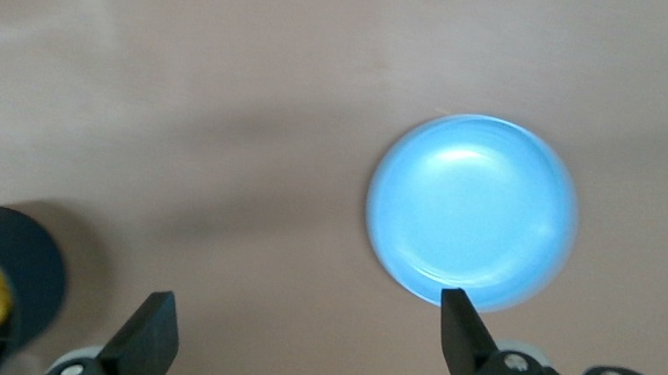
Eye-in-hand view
How far in front of the end effector tip, along its axis, is the pot at (x=28, y=272)? [millimetres] -> 262 millimetres.
Tell me the sideways offset of the pot at (x=28, y=272) relative to the end effector. [millimetres] -> 289 millimetres left.
